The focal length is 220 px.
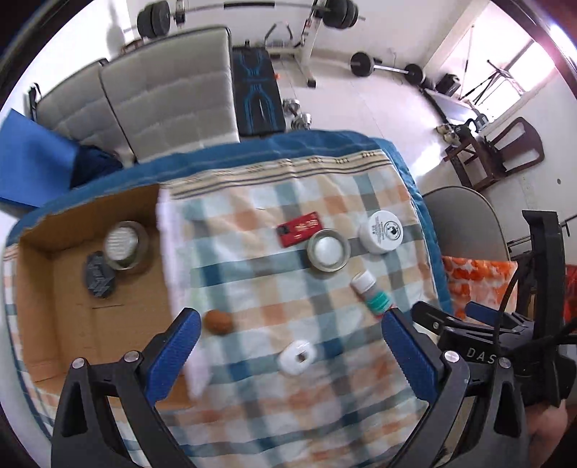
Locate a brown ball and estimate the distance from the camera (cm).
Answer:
[217, 321], 27.0 cm

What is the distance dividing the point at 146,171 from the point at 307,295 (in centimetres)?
33.6

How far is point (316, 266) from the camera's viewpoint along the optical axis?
30.8 centimetres

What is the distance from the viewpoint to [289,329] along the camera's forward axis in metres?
0.296

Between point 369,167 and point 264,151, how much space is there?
7.28 inches

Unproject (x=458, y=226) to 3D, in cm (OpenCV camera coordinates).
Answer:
(34.6, -3.9, 35.7)

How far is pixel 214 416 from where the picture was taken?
241 mm

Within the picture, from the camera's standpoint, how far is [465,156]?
5.089 ft

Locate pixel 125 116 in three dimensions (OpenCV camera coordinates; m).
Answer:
(-0.494, -0.389, 0.439)

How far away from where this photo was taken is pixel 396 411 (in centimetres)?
27.6

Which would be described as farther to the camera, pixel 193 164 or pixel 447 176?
pixel 447 176

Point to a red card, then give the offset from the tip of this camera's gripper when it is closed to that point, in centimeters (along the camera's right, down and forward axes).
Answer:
(300, 229), offset (1.5, -5.9, 19.7)

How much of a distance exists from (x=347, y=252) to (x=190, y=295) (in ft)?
0.773

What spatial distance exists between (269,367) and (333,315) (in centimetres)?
12.0

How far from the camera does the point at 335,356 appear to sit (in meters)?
0.295

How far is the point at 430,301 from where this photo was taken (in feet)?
1.079

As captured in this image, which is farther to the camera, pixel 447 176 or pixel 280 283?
pixel 447 176

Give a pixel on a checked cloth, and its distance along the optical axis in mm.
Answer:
(325,403), 270 mm

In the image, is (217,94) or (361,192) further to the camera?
(217,94)

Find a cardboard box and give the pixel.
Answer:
(47, 346)

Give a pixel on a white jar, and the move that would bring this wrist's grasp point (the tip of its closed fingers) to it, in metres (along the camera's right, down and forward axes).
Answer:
[383, 231], offset (0.144, -0.056, 0.191)

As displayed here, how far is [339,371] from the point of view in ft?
0.948

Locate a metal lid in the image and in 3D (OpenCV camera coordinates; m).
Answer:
[328, 249], at (0.056, 0.006, 0.321)
